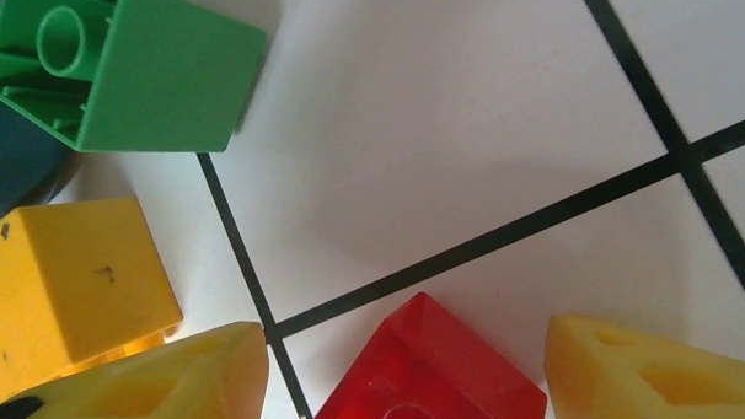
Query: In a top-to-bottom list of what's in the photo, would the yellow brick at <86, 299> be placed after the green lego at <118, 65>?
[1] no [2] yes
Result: [2]
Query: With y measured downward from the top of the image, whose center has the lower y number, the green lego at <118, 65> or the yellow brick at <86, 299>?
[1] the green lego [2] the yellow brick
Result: [1]
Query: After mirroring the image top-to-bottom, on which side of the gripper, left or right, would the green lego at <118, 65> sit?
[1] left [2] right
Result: [1]
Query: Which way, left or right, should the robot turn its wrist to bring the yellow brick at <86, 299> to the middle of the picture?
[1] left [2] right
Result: [1]
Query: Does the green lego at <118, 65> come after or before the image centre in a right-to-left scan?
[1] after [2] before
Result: [1]
